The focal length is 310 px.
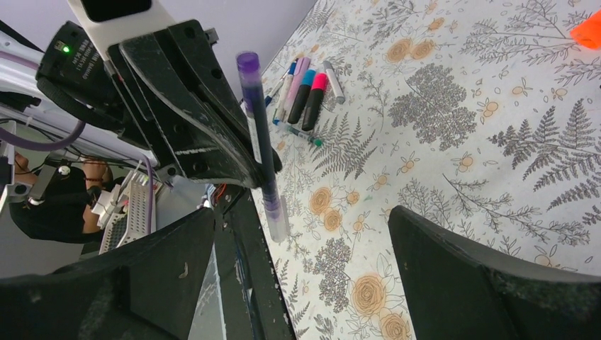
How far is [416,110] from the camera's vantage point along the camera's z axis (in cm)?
36.3

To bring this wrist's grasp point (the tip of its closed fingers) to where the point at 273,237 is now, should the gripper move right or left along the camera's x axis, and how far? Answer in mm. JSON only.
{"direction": "left", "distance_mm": 21}

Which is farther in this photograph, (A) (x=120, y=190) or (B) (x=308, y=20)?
(A) (x=120, y=190)

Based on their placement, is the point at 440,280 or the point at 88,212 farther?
the point at 88,212

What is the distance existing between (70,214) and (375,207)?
174.4 cm

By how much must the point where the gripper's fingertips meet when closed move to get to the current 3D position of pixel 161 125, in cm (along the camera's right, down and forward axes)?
(-9.4, -5.0, 5.5)

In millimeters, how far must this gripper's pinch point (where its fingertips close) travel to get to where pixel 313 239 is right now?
261

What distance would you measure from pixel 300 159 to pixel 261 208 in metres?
0.110

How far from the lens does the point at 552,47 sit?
0.277m

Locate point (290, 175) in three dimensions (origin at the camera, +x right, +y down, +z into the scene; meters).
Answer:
(-0.020, 0.003, 0.499)

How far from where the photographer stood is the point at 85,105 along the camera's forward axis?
0.836ft

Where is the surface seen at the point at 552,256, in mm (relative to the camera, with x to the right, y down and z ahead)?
(179, 60, 217)

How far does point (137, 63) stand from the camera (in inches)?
7.27

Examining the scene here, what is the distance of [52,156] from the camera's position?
0.815 metres

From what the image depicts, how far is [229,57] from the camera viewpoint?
0.824 meters

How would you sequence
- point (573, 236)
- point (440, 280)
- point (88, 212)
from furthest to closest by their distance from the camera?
point (88, 212) → point (573, 236) → point (440, 280)

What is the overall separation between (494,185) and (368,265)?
144 mm

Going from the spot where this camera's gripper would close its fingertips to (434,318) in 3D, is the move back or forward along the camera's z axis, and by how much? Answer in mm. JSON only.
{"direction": "back", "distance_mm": 51}

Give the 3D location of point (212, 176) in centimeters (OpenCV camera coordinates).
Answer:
(-6.2, 0.2, 21.0)

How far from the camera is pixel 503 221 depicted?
249 mm

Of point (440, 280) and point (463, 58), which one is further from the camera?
point (463, 58)

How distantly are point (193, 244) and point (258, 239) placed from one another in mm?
384

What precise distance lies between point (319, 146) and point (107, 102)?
0.952 feet

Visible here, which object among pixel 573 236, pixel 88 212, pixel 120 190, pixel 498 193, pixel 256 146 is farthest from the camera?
pixel 88 212

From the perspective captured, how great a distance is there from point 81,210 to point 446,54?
1791 mm

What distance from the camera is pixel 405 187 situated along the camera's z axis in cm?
33.2

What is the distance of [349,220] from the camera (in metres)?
0.369
